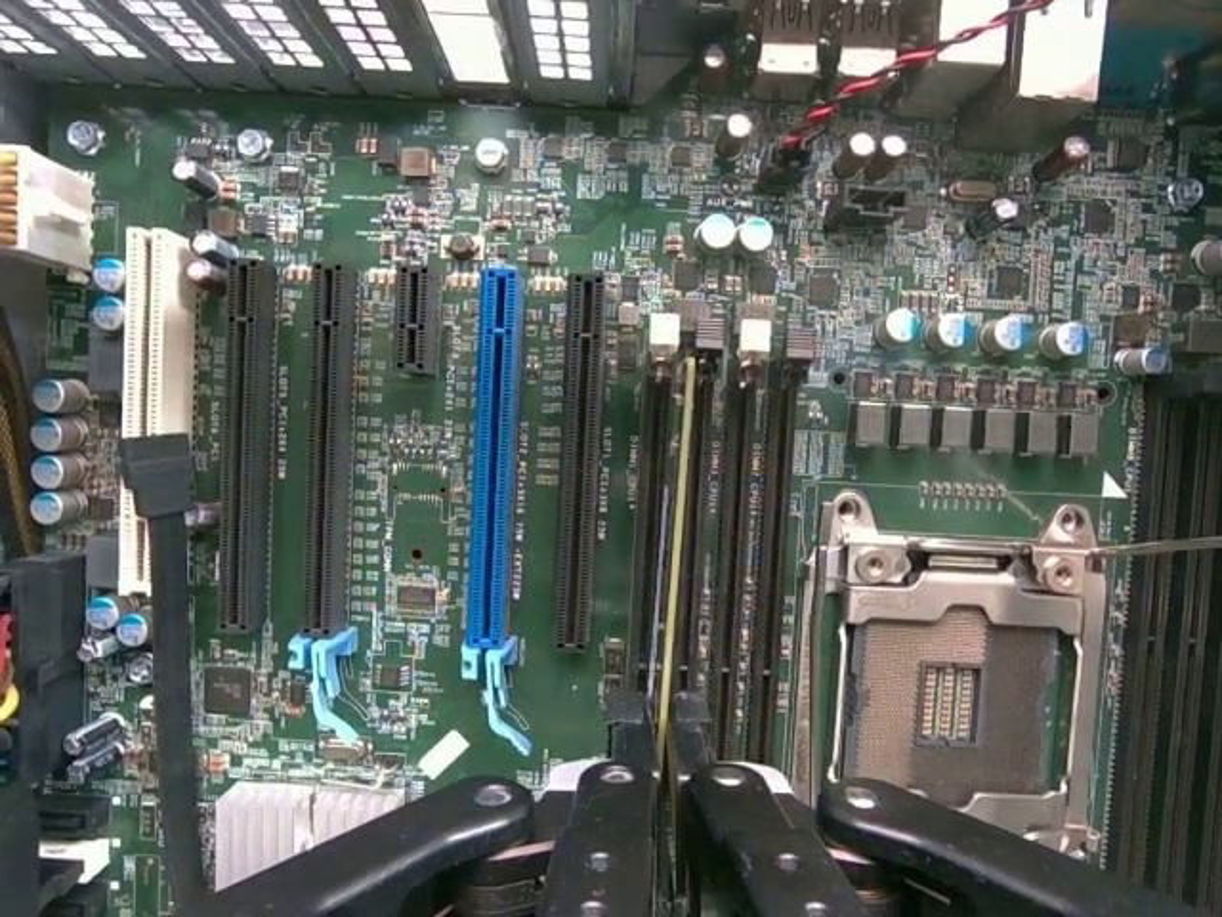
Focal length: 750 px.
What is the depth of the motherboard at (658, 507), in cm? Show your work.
Actual span ≈ 26.9 cm
Edges: (45, 501), (1134, 512)
Span in pixels = √((1134 − 45)² + (512 − 501)²) = 1089 px
Depth = focal length × actual span / span in pixels = 750 × 26.9 / 1089 = 18.5 cm
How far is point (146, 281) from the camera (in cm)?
17.3
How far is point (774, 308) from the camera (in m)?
0.182
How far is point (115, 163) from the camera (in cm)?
18.5
